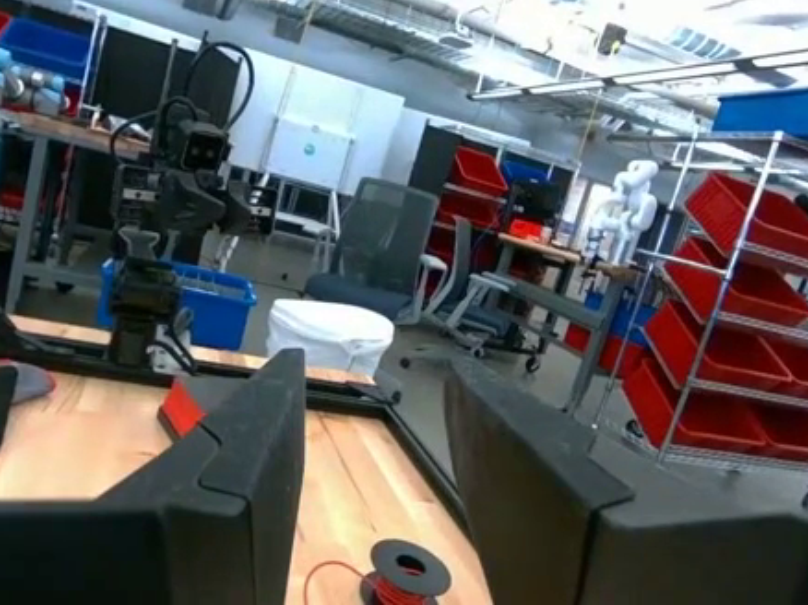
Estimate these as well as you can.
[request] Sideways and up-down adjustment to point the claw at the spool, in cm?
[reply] That's 5.8 cm to the right and 33.9 cm down.
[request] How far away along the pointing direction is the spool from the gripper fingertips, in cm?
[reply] 27.7 cm or so.
